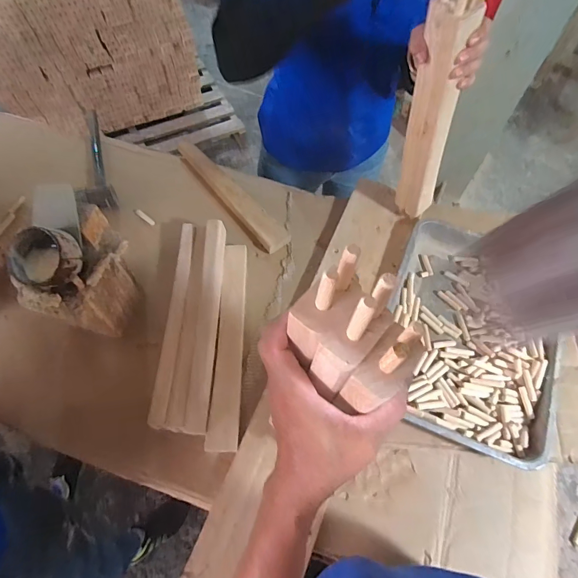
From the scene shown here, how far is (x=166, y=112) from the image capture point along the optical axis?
1855 millimetres

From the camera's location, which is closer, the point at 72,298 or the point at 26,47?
the point at 72,298

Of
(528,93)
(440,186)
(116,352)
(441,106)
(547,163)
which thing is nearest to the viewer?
(441,106)

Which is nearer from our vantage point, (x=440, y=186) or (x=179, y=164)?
(x=179, y=164)

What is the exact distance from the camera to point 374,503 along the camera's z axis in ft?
1.92

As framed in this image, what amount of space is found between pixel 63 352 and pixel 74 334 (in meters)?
0.04

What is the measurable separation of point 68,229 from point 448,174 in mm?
1591

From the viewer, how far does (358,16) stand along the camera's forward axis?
60.5 cm

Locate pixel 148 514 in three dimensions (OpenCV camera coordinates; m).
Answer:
(-0.449, 0.720, 1.244)

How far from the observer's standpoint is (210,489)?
1.903ft

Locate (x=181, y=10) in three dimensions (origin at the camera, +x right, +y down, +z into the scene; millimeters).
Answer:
(-420, -1093, 1528)

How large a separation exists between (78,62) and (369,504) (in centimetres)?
181.8

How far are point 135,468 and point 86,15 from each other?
5.253 ft

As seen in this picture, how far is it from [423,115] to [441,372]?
414mm

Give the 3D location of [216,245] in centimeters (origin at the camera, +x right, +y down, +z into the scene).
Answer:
(-13.0, -7.9, 70.2)

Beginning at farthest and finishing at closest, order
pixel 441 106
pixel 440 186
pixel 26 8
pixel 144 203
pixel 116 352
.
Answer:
1. pixel 440 186
2. pixel 26 8
3. pixel 144 203
4. pixel 116 352
5. pixel 441 106

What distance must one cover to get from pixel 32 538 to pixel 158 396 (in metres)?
0.28

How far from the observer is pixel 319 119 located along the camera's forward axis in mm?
784

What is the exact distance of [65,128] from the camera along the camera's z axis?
172.1cm

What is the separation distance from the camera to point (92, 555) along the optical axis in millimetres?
802

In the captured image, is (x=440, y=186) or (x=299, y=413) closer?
(x=299, y=413)

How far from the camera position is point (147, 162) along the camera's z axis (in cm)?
87.4

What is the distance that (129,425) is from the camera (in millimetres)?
611
